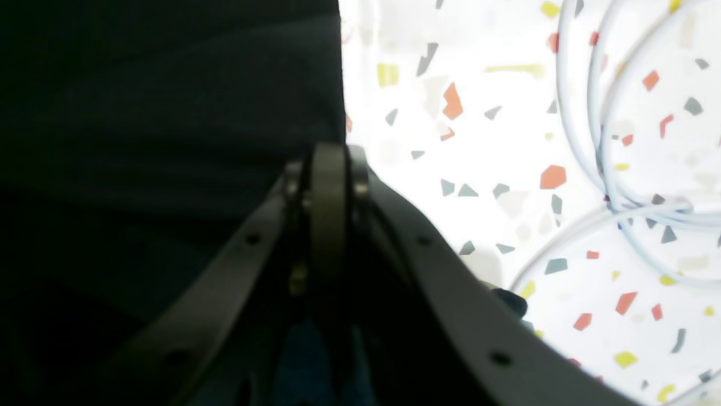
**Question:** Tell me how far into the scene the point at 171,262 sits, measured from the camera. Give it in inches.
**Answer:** 6.5 in

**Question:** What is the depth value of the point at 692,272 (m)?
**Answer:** 0.225 m

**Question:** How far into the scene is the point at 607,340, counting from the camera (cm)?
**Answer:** 22.7 cm

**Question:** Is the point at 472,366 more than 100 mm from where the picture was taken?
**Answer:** No

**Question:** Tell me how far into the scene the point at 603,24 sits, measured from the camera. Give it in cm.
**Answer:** 19.7 cm

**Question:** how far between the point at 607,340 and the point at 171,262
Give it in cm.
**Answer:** 22.5 cm

